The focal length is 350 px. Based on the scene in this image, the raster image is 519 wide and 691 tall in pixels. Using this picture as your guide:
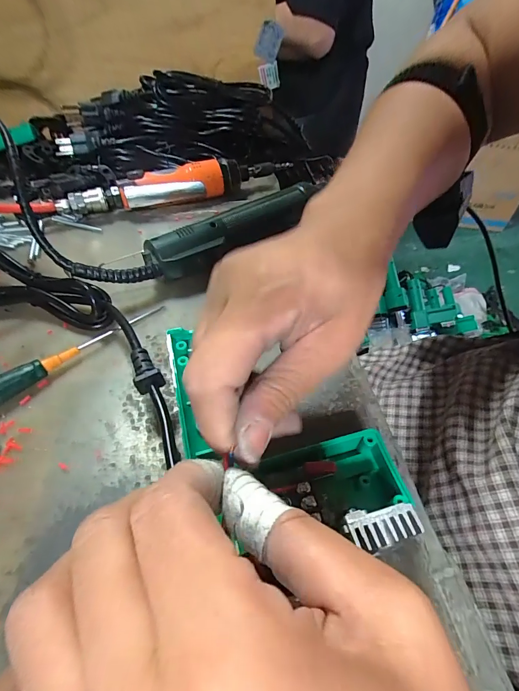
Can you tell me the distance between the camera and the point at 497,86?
22.8cm

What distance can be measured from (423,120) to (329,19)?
715 mm

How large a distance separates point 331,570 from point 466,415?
0.888 ft

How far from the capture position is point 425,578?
173mm

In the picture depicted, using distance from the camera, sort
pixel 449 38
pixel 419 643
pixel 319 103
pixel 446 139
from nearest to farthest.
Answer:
pixel 419 643, pixel 446 139, pixel 449 38, pixel 319 103

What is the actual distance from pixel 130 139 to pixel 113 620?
514 millimetres

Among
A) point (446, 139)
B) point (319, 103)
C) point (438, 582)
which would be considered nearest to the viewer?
point (438, 582)

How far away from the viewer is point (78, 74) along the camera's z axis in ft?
1.617

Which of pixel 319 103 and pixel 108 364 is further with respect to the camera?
pixel 319 103

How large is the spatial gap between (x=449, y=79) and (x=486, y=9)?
0.053 m

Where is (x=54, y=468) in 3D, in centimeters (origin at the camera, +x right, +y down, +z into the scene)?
(-12.2, 7.3, 21.0)

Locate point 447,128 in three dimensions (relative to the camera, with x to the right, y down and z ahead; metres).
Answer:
(0.115, -0.132, 0.215)

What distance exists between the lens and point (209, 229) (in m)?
0.315

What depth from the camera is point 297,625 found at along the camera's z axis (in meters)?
0.070

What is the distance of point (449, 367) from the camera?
0.387m

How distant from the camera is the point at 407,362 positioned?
1.363 ft

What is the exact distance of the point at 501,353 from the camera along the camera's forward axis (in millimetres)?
335

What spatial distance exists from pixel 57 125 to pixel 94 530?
1.947ft

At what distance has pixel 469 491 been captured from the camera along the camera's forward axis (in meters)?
0.266

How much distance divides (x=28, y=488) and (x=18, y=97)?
0.551m

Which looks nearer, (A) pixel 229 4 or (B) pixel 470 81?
(B) pixel 470 81

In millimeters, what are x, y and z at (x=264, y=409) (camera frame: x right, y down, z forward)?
(2, 24, 135)

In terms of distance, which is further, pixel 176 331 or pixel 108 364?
pixel 108 364
